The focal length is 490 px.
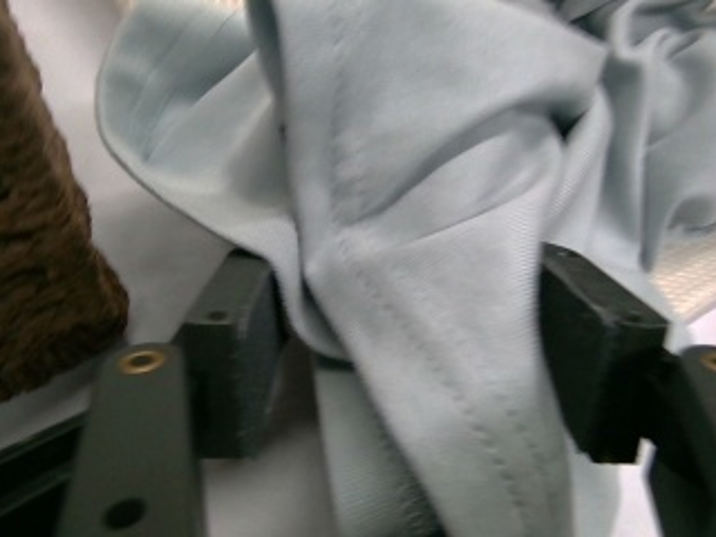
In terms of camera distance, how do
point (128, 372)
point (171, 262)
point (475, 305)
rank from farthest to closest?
point (171, 262) > point (475, 305) > point (128, 372)

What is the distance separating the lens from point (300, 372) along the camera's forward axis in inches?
4.69

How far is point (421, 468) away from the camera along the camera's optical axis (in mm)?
77

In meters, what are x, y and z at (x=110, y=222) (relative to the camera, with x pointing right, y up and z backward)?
(-0.072, 0.013, -0.140)

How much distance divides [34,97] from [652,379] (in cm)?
9.6

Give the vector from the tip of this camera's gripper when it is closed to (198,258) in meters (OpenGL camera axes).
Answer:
(-0.054, 0.010, -0.025)

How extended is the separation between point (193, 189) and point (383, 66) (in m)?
0.04

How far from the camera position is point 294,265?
90mm

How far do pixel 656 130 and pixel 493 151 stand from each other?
0.307ft

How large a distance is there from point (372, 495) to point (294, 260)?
43 millimetres

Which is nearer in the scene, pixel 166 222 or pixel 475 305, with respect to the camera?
pixel 475 305

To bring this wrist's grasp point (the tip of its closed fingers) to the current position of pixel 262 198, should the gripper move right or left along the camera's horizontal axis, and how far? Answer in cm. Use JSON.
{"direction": "left", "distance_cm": 2.7}

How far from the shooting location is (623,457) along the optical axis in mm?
74

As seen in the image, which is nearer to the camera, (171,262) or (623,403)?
(623,403)

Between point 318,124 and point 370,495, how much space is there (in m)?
0.07

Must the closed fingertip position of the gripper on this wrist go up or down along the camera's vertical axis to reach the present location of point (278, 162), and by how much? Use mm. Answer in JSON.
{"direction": "up", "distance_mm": 28}

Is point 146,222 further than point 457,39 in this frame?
Yes

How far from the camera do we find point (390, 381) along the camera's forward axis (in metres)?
0.08

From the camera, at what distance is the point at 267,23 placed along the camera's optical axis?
0.276ft

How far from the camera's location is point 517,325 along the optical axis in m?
0.09

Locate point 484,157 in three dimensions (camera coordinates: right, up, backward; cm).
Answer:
(2.4, 2.1, -9.2)

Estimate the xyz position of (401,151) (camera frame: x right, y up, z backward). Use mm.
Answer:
(8, 21, -88)

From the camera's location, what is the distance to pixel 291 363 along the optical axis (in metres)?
0.12

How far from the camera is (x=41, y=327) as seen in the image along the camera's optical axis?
0.10m

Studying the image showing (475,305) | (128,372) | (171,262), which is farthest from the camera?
(171,262)

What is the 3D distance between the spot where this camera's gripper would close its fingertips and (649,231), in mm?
91

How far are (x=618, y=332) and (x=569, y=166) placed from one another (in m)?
0.05
